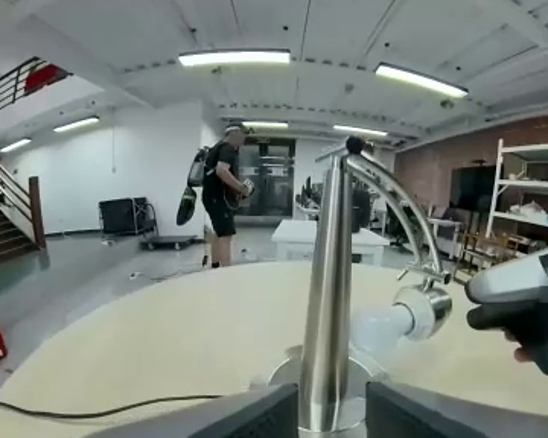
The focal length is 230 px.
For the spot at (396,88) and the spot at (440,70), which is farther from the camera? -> The spot at (396,88) is the farther one.
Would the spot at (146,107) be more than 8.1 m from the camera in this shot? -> no
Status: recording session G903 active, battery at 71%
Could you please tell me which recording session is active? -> Session G903.
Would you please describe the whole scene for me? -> A shiny metal fixture with a curved arm and a bulb-like end stands by a pale, rounded tabletop in a large indoor workspace. Behind it, a person in dark clothes wearing a backpack stands near a white wall. There are stairs on the left, white shelves on the right and bright lights overhead.
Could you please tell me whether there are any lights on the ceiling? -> Yes, there are several lit light fixtures on the ceiling.
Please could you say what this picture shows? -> It shows a shiny metal fixture with a curved arm beside a pale tabletop, with a person standing in the large room behind it.
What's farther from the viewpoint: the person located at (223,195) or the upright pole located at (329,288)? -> The person is farther.
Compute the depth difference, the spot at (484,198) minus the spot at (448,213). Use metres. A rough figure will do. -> Estimated -1.0 m.
